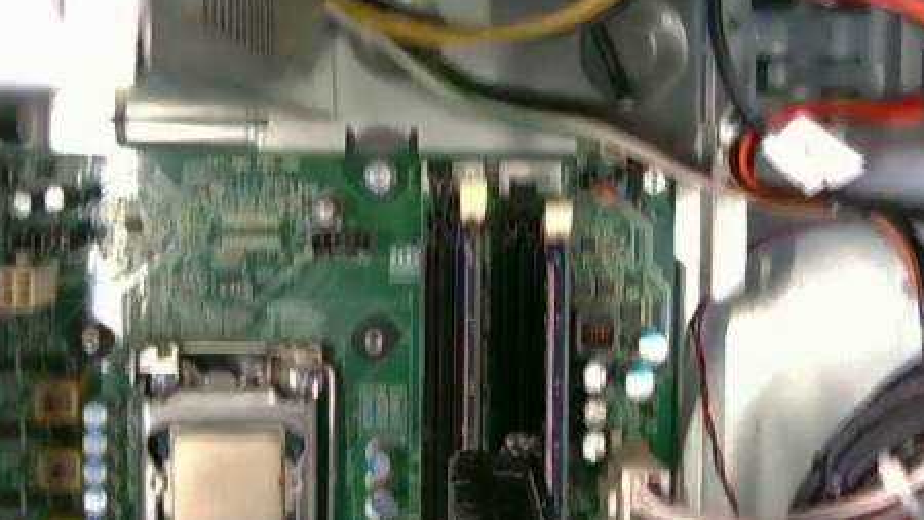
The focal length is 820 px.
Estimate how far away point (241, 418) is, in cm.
21.2
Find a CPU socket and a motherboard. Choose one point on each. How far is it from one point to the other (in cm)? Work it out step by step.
CPU socket: at (235, 447), depth ≈ 21.1 cm
Motherboard: at (89, 381), depth ≈ 21.4 cm
Difference across the image ≈ 4.3 cm
Depth difference = 21.4 - 21.1 = 0.3 cm
Distance = √(difference across the image² + depth difference²) = √(4.3² + 0.3²) = 4.3 cm
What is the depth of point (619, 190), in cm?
21.4
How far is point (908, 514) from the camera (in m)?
0.16
